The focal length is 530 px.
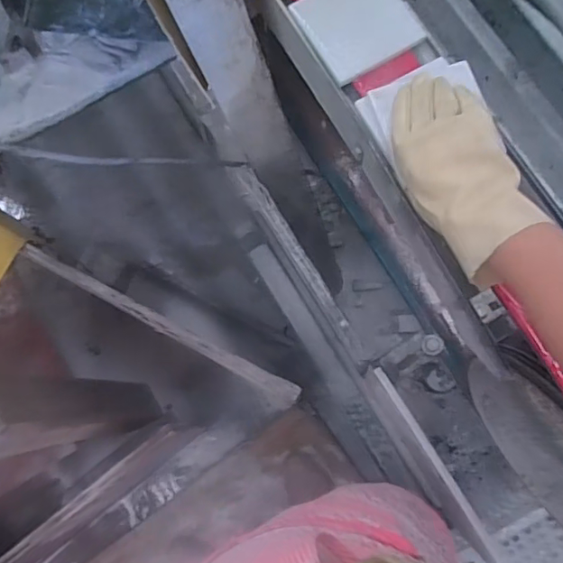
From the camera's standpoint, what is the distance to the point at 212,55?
569mm

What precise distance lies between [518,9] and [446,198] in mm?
1018

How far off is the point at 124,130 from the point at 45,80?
29.03 inches

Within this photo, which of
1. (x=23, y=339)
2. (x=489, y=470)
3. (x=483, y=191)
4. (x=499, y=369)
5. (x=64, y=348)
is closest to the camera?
(x=483, y=191)

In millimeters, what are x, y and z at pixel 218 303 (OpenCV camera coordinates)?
(-146, 53, 1241)

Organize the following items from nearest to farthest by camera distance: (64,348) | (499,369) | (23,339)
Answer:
1. (499,369)
2. (23,339)
3. (64,348)

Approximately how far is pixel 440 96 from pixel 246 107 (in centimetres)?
24.7

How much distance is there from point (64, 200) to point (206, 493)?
82.5cm

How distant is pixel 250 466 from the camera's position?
1094mm

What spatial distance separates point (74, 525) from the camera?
112.8 centimetres

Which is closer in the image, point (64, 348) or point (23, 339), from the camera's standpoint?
point (23, 339)

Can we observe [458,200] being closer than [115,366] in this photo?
Yes

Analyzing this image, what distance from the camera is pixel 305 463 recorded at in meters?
1.131

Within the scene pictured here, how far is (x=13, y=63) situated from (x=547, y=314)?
0.604 meters

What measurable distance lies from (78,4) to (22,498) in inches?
42.36

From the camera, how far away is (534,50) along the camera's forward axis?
123.6cm

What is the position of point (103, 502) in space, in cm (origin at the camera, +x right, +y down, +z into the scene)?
(-38.8, 48.1, 114.2)

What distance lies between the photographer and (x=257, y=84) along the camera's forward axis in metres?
0.621

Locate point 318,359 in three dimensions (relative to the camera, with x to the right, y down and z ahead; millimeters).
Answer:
(73, 154, 1046)

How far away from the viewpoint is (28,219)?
140.2 centimetres

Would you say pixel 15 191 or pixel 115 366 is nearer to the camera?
pixel 115 366

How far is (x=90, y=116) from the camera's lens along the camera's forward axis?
1.331 m

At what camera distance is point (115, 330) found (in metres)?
1.270
